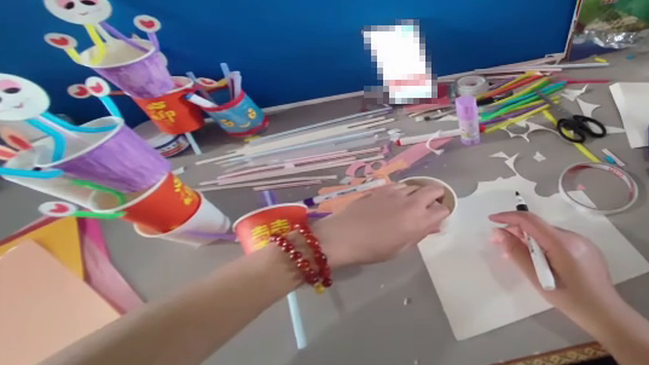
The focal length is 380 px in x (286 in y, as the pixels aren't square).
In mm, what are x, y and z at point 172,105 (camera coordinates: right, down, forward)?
(-191, -137, 553)

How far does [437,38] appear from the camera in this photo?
1.780ft

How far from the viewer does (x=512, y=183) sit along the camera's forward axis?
1.417 ft

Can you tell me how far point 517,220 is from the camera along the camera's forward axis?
0.34m

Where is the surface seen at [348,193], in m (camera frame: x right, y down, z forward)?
(0.033, 0.018, 0.502)

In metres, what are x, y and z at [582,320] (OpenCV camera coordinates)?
(0.210, 0.153, 0.307)

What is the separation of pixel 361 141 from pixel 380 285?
24.4 centimetres

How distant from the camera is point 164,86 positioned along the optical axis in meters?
0.51

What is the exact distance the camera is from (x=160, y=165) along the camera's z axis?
0.44 meters

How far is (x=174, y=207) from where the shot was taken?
1.516ft

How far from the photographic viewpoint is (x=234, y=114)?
574mm

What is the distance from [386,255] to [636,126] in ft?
1.26

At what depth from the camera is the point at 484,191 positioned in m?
0.44

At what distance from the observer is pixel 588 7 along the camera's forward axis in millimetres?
392
